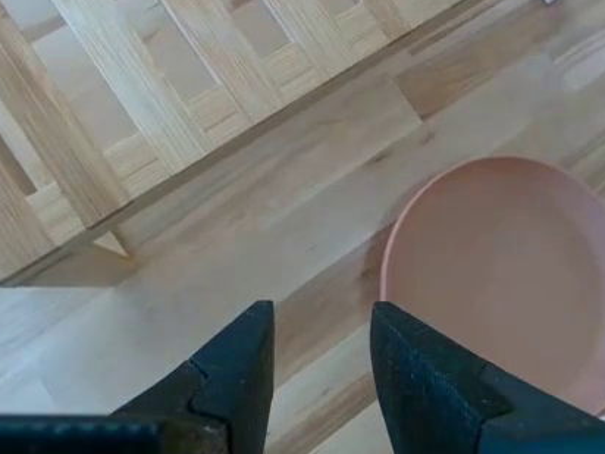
farther from viewpoint the spot at pixel x=583, y=87 vs the spot at pixel x=257, y=218: the spot at pixel x=583, y=87
measured distance the brown plate @ x=514, y=281 to the spot at pixel x=174, y=234: 24 cm
d(the spot at pixel x=216, y=38, the spot at pixel x=432, y=359): 11 cm
lens-to-brown plate @ x=514, y=281 distance: 34 cm
straight-line distance the spot at pixel x=257, y=218 to the spot at pixel x=583, y=87: 27 cm
the spot at pixel x=428, y=19 depth from viewpoint: 16 cm
